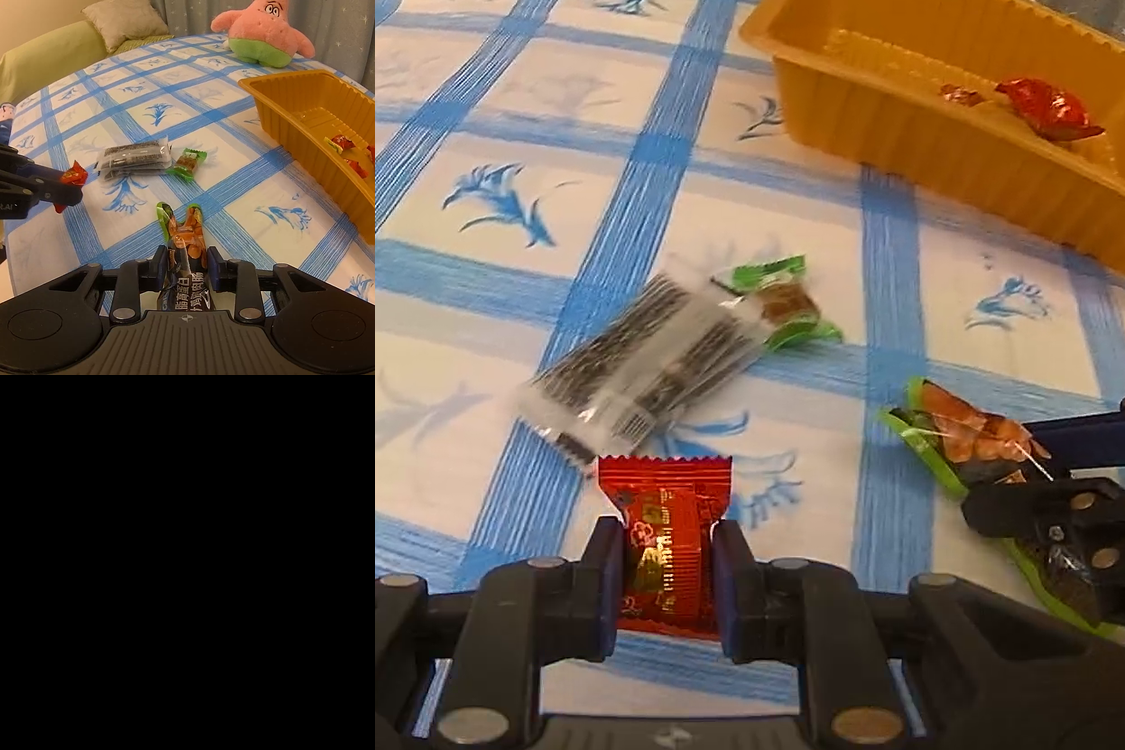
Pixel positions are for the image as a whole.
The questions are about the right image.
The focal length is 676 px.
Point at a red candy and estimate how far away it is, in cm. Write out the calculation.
Location: (667, 542)
Edge pixels: (663, 634), (664, 459)
Size in the image = √((664 − 663)² + (634 − 459)²) = 175 px
Real size ≈ 4.1 cm
Distance from the camera = focal length × real size / size in the image = 676 × 4.1 / 175 = 15.8 cm
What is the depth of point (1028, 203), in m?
0.301
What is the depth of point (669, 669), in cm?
17.9
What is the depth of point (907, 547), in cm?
20.8
